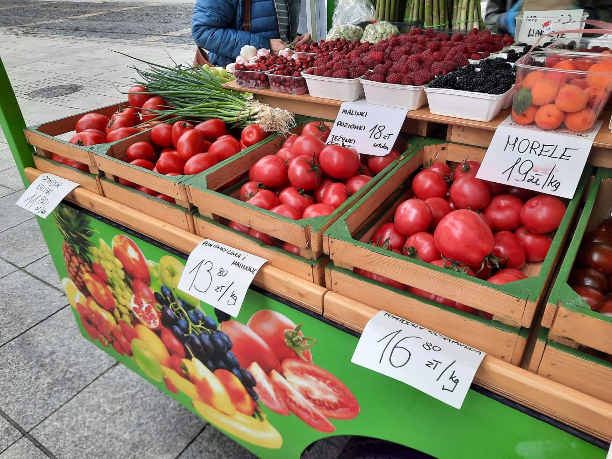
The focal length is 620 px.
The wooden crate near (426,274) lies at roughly 87 centimetres from the camera.
